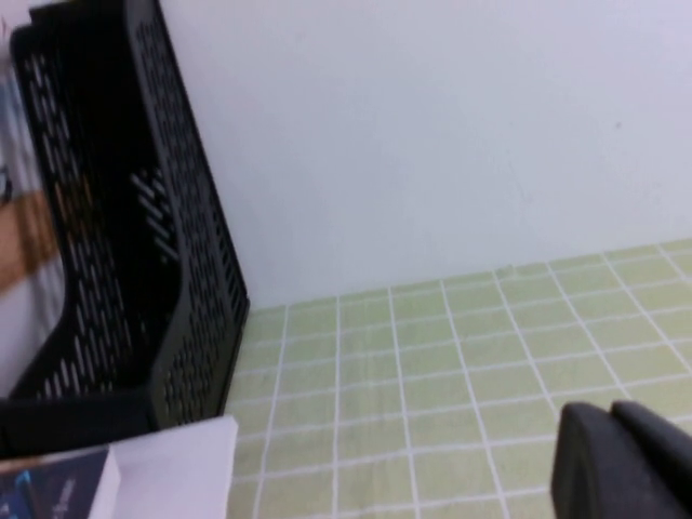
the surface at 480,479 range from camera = 15 inches
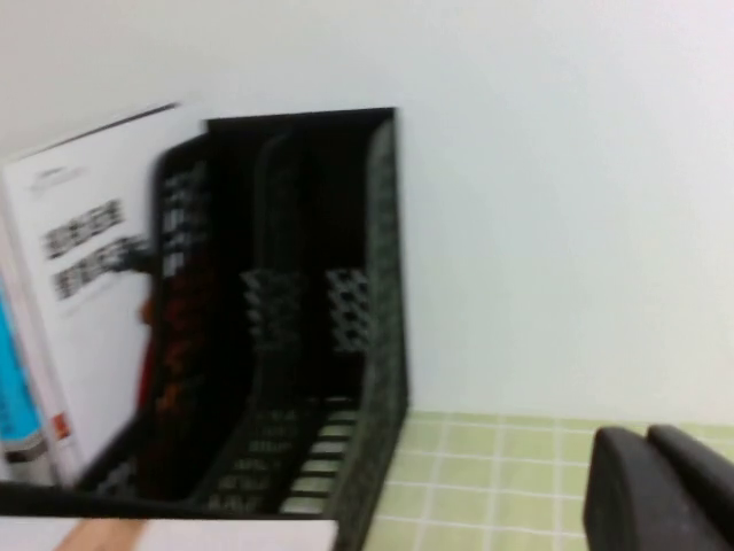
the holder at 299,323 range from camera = 22 inches
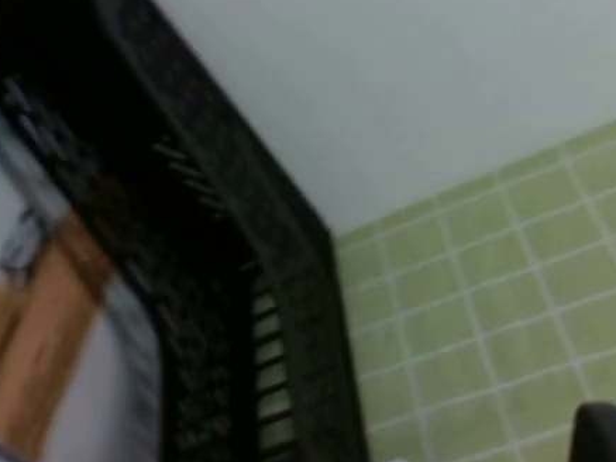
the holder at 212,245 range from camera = 24 inches
